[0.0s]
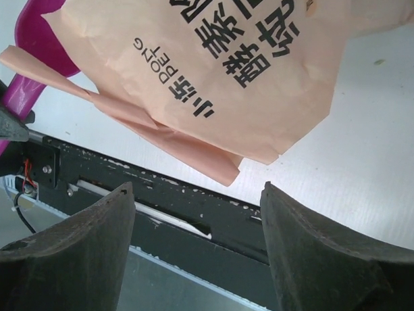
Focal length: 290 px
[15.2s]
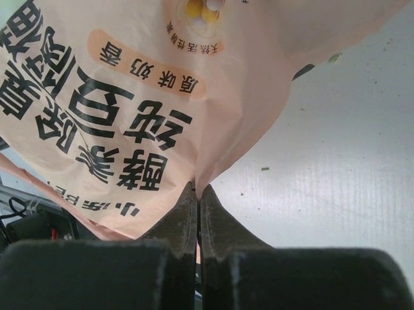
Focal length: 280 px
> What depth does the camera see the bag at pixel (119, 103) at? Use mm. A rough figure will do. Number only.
133
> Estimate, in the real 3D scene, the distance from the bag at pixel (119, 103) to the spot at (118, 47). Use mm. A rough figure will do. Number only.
25
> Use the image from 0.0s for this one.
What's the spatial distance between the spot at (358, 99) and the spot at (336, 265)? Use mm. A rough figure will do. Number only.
249
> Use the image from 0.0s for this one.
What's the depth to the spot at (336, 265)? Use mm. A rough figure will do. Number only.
69
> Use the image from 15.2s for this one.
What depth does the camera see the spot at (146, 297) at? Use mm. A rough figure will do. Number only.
30
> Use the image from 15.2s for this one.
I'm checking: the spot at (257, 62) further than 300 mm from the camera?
no
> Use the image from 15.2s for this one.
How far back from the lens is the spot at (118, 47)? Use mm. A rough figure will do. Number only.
125
